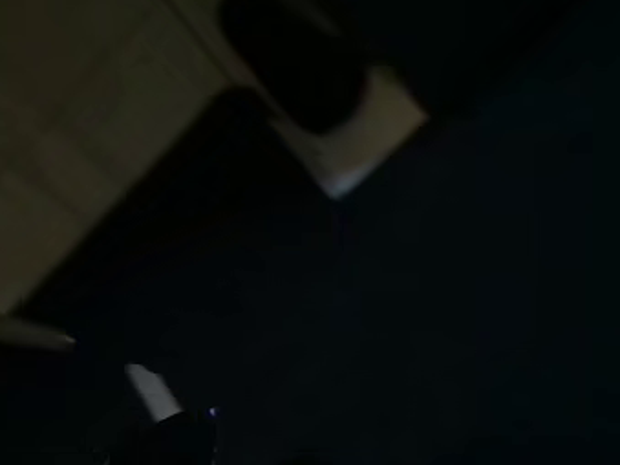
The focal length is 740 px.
What's the depth to the spot at (178,400)?
a: 73.7 cm
b: 41.8 cm
Answer: a
Compute the norm of the vector from the spot at (15,270) to the spot at (370,83).
a: 187.4 cm
b: 95.5 cm
c: 48.7 cm
d: 367.5 cm
Answer: c
Report the depth value at the spot at (4,154).
a: 97.4 cm
b: 58.1 cm
Answer: a
how far away is the spot at (381,209) from the camera in this shot
a: 237.9 cm
b: 446.4 cm
c: 126.8 cm
d: 67.6 cm
Answer: d
